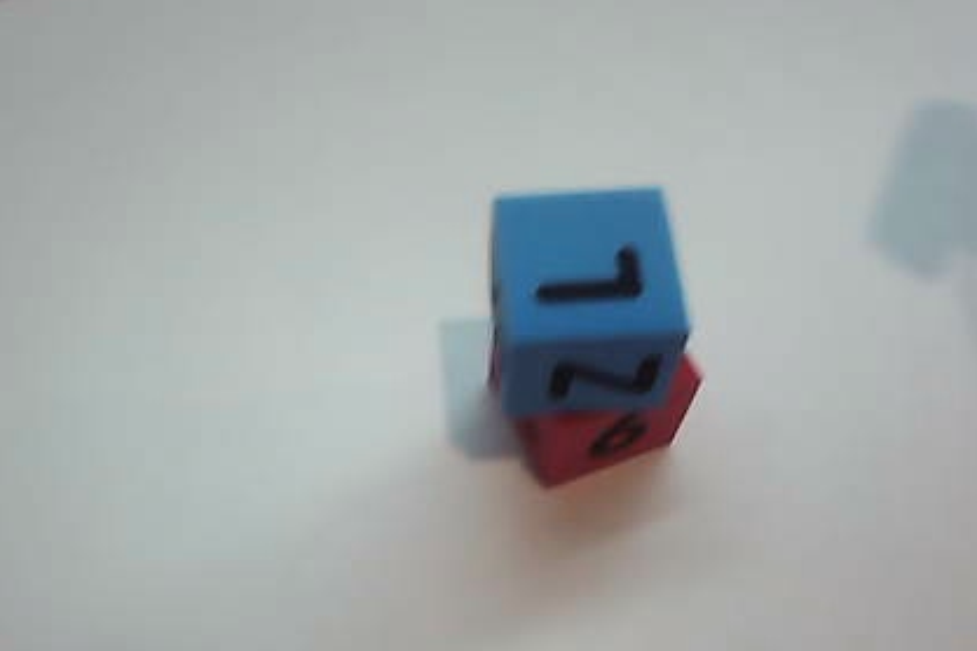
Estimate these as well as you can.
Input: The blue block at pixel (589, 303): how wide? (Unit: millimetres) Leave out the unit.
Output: 52
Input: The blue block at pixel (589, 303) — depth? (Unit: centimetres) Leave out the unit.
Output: 29.4
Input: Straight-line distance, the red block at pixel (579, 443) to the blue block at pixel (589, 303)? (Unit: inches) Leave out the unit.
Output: 2.7
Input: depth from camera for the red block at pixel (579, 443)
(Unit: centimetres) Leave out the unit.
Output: 34.8
